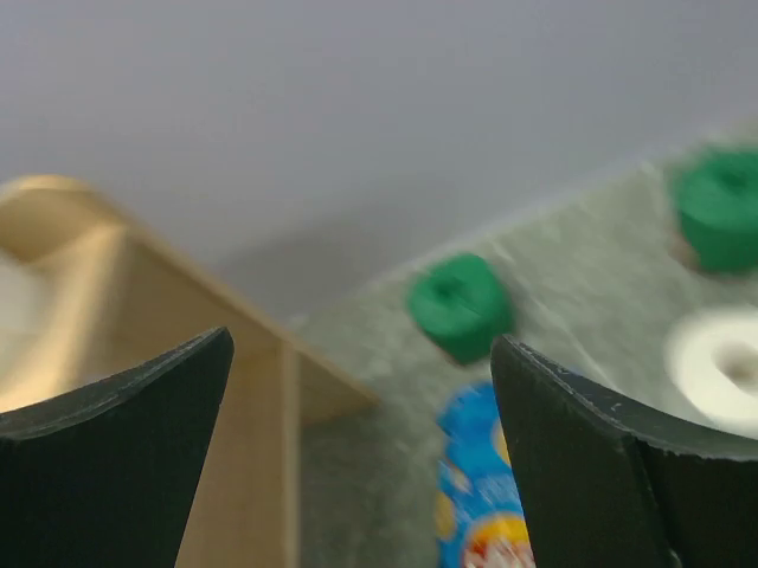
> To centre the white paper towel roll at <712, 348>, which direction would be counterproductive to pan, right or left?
Left
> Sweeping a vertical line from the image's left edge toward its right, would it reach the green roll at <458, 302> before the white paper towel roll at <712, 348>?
Yes
